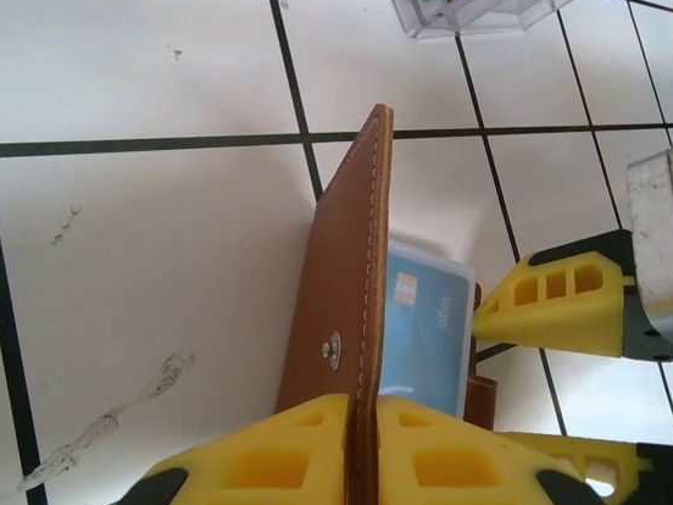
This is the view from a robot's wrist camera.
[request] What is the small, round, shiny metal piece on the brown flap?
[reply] A snap fastener
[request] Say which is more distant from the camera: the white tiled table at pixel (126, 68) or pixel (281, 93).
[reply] pixel (281, 93)
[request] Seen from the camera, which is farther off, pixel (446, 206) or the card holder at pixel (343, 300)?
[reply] pixel (446, 206)
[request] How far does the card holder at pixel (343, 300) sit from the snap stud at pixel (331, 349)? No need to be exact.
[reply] approximately 0.01 meters
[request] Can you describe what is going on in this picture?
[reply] Yellow and black gripper fingers are pinching the stitched brown flap of an open card holder, with a blue card in a clear sleeve behind it. Another yellow and black gripper reaches in from the right. Everything is on a white tiled surface with dark grout lines, and part of a clear plastic container shows at the top.
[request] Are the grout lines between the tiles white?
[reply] No, the grout lines are dark.
